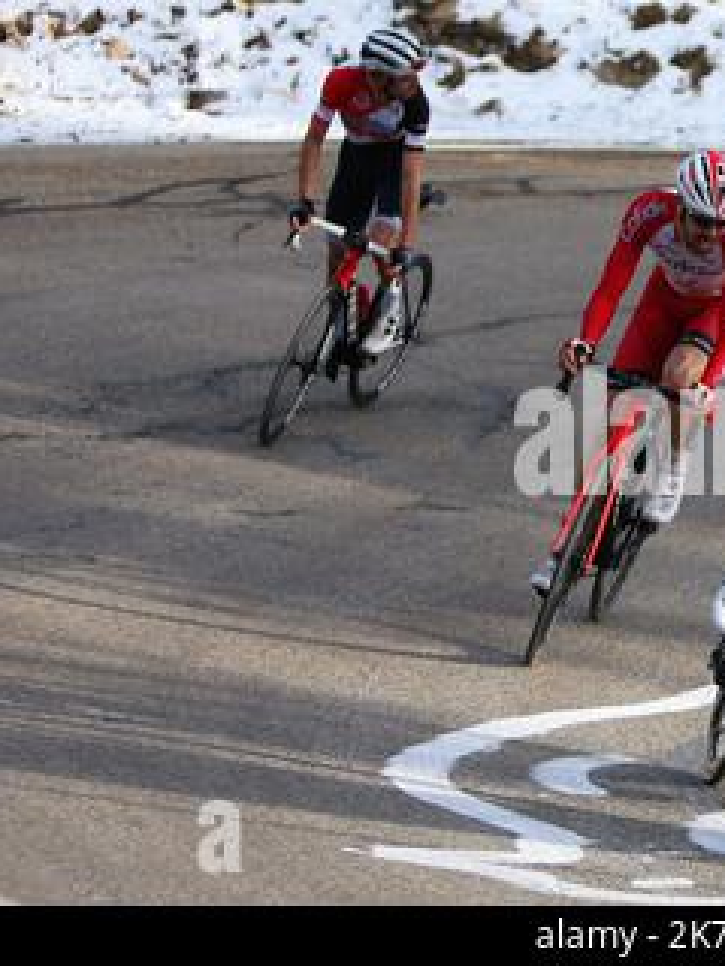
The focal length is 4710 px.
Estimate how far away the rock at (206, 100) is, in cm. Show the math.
Opposite edges: (186, 98), (226, 98)
True size ≈ 33.8 cm
Size in the image = 226 - 186 = 40 px
Depth = focal length * true size / size in the image = 4710 * 33.8 / 40 = 3979.9 cm
